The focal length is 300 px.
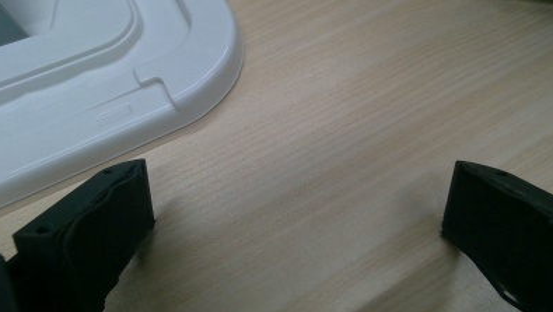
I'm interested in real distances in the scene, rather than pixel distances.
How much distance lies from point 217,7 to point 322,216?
9.7cm

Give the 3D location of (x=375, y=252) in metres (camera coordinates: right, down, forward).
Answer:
(0.033, 0.032, 0.102)

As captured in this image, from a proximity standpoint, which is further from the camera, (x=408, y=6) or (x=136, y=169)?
(x=408, y=6)

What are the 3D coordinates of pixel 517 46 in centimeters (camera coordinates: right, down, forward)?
(11.0, -5.0, 14.1)

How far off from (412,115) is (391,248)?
5.5 cm

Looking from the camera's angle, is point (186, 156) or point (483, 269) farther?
point (186, 156)

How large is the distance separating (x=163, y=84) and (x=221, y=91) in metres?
0.022

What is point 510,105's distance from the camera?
127mm

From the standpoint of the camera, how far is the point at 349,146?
118 millimetres

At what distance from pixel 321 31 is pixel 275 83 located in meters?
0.037

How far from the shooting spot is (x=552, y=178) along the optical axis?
0.114m

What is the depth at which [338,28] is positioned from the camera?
143 mm

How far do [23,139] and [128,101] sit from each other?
0.126 feet

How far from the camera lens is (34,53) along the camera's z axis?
0.118 meters

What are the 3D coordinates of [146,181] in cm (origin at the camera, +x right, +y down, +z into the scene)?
(-3.6, 0.7, 8.3)

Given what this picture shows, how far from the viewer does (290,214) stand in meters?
0.107

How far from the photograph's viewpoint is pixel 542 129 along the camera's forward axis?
0.123 m

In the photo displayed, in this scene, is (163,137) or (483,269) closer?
(483,269)

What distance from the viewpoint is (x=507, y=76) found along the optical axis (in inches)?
5.26

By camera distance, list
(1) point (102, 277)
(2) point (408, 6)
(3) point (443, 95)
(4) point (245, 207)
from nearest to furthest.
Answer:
(1) point (102, 277) → (4) point (245, 207) → (3) point (443, 95) → (2) point (408, 6)

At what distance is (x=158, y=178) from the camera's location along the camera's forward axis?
0.111 metres

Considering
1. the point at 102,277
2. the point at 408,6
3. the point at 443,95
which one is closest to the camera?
the point at 102,277

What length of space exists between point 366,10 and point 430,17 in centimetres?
3.1
